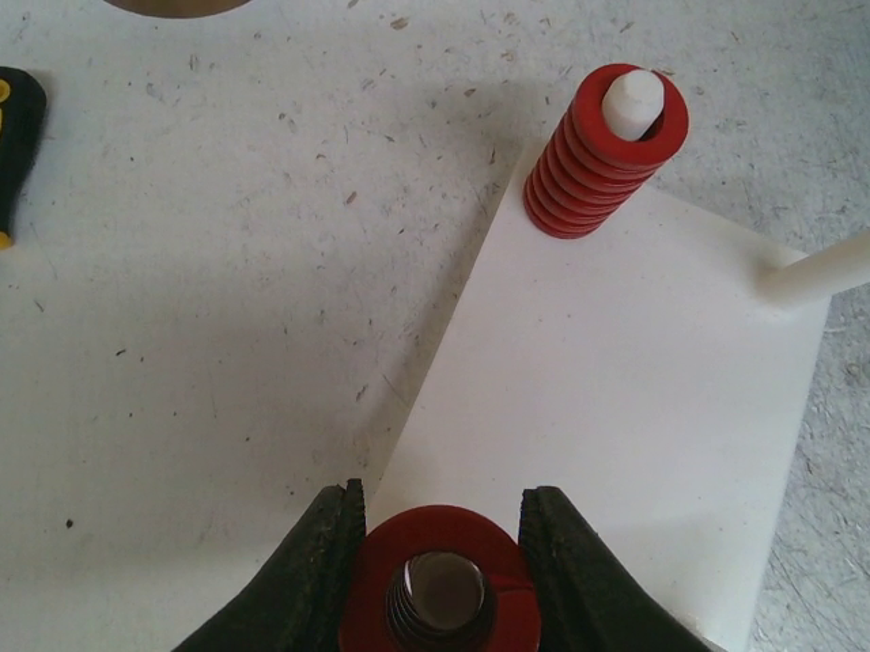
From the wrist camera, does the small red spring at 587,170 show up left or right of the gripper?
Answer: right
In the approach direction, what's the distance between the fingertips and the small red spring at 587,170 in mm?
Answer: 78 millimeters
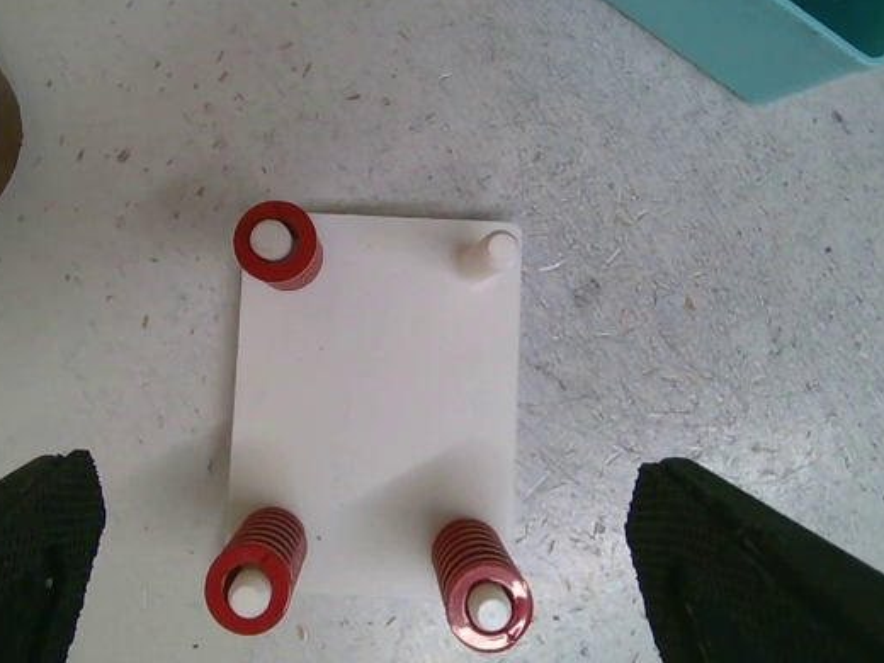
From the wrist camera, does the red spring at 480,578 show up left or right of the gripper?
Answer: right
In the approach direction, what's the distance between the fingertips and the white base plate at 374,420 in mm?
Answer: 156 millimeters
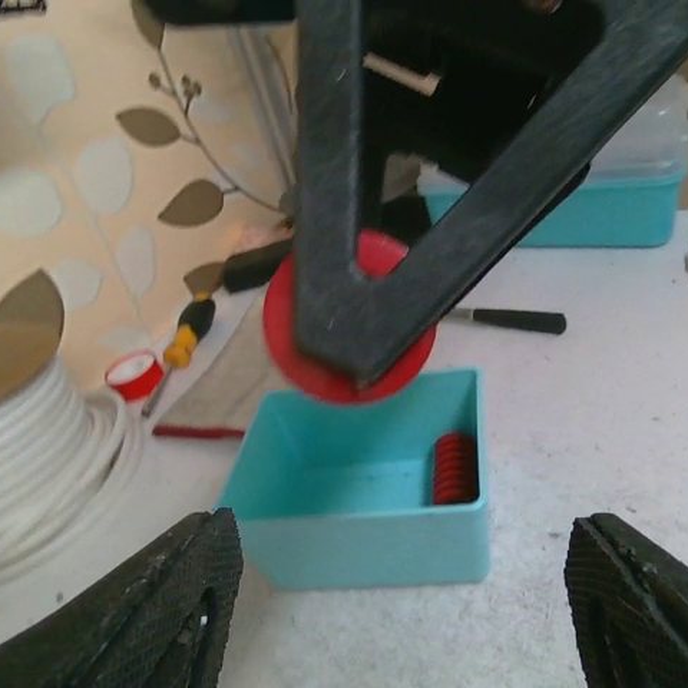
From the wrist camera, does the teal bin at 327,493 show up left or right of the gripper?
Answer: left
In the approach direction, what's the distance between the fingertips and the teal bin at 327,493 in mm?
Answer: 229 millimeters
